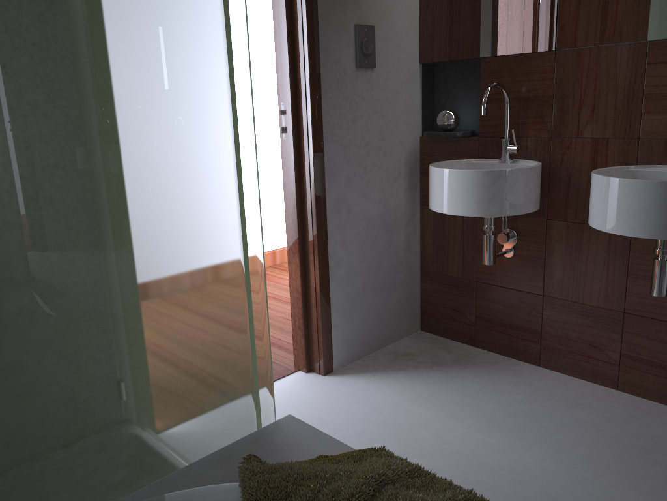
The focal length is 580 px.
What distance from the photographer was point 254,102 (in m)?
3.89

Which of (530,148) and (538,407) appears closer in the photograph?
(538,407)

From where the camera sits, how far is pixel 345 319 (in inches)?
97.9

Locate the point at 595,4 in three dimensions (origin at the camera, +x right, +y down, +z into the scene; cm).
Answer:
(91, -85, 201)

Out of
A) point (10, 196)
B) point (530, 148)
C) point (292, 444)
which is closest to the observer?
point (10, 196)

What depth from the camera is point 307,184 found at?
7.45 feet

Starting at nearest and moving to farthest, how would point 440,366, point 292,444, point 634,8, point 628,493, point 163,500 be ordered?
point 163,500, point 292,444, point 628,493, point 634,8, point 440,366

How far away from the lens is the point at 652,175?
1908 mm

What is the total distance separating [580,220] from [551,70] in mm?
573

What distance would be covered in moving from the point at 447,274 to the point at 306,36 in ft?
4.07

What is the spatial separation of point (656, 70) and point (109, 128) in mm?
1783

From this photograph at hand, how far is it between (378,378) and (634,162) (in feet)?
4.15

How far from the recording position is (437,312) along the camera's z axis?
279cm

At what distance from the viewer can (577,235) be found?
2.21 metres

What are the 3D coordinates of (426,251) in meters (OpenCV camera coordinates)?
(0.45, 0.00, 2.76)

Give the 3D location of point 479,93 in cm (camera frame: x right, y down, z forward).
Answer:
(64, -68, 253)

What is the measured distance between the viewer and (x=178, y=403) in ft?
3.56

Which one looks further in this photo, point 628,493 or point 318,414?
point 318,414

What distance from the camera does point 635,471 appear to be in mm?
1745

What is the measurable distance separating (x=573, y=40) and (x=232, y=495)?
1919 millimetres

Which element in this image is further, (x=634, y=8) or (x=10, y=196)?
(x=634, y=8)

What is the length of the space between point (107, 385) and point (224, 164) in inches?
17.3

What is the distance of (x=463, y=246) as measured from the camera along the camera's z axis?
8.53 feet
